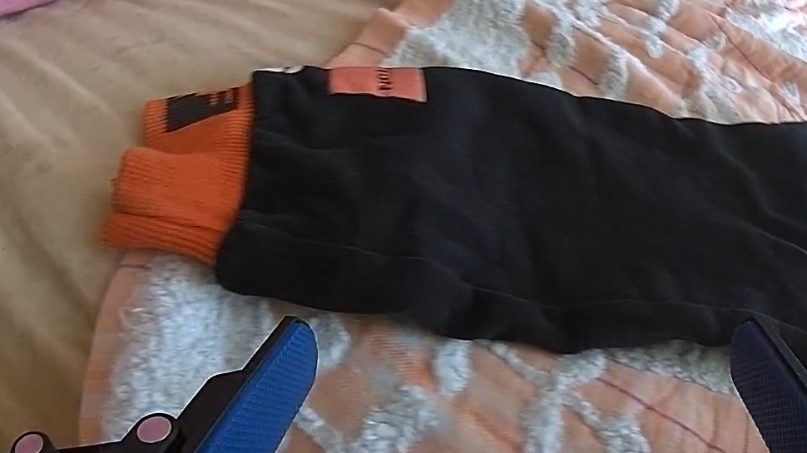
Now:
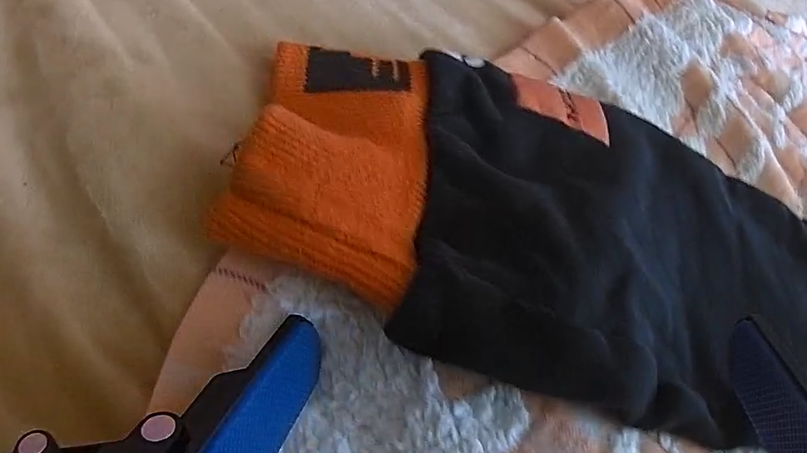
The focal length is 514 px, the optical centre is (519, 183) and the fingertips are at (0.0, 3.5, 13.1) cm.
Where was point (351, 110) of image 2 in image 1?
[194, 134]
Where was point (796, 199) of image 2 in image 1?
[677, 102]
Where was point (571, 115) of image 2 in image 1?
[385, 86]
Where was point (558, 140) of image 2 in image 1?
[367, 110]
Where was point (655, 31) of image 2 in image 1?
out of view
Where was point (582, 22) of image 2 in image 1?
[415, 3]
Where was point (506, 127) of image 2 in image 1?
[316, 112]
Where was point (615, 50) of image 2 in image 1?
[450, 17]
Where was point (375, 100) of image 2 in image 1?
[212, 122]
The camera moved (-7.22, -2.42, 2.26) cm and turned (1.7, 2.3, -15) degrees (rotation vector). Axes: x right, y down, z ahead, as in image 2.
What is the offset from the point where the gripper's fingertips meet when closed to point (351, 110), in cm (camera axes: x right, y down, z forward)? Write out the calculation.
In image 1: (194, 134)
Lens distortion: too large to triangulate
Depth by eye ≈ 13.7 cm
Right of the camera ≈ -4.7 cm
Down from the camera ≈ -2.1 cm
Offset = (right, down, depth) − fingertips = (-4.7, -2.1, 13.7) − (0.0, 3.5, 13.1) = (-4.7, -5.6, 0.6) cm
Between the fingers? no
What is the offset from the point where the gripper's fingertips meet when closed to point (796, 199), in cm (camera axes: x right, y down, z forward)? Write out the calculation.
In image 1: (677, 102)
Lens distortion: too large to triangulate
Depth by eye ≈ 26.7 cm
Right of the camera ≈ 16.1 cm
Down from the camera ≈ 0.9 cm
Offset = (right, down, depth) − fingertips = (16.1, 0.9, 26.7) − (0.0, 3.5, 13.1) = (16.1, -2.6, 13.6) cm
Between the fingers? no
